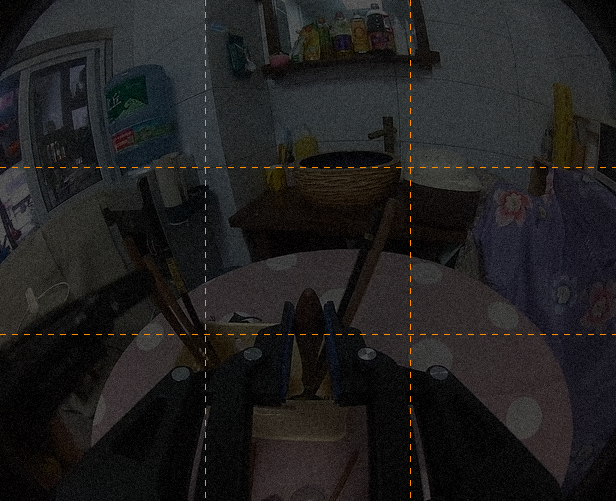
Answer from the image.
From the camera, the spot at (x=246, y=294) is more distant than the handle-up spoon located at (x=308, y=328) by 13.4 inches.
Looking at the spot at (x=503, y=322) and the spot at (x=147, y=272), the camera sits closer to the spot at (x=147, y=272).
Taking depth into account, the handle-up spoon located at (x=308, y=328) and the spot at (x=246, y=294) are 14.5 inches apart.
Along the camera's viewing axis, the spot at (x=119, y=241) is 31.3 inches out.
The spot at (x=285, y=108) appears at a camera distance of 38.4 inches.
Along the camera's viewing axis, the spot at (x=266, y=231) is 32.8 inches out.
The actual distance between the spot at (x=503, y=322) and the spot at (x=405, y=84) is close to 36.7 inches.
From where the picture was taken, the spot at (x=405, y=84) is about 29.5 inches away.
